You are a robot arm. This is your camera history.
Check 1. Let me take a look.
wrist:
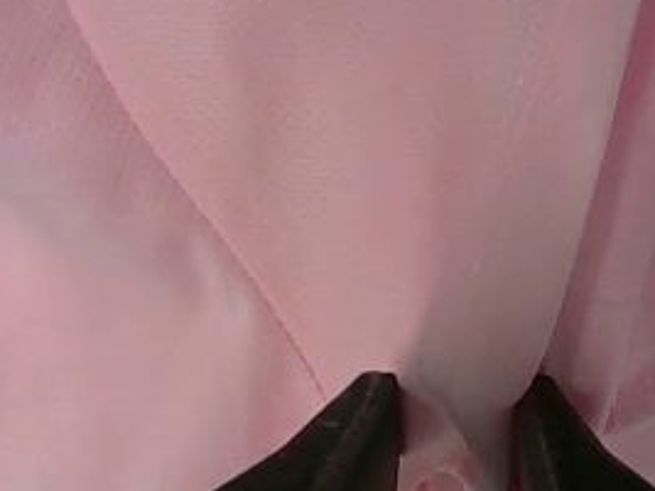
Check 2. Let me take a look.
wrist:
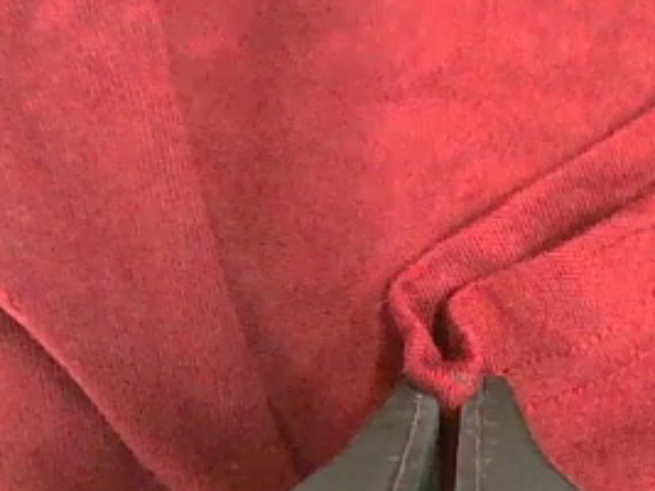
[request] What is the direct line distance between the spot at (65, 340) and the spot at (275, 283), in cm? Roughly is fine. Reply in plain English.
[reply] About 3 cm, straight-line.
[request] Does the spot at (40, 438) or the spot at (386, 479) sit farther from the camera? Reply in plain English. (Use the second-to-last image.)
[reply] The spot at (40, 438) is the more distant one.
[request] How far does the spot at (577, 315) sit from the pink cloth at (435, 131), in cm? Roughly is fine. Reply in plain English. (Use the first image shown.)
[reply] I'd say 4 cm.
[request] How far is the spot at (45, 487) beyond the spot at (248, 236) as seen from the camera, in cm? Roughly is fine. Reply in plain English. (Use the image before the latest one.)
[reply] Just about 4 cm.
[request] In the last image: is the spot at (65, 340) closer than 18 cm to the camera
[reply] Yes.
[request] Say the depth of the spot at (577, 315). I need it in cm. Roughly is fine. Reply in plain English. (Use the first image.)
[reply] Somewhere near 15 cm.
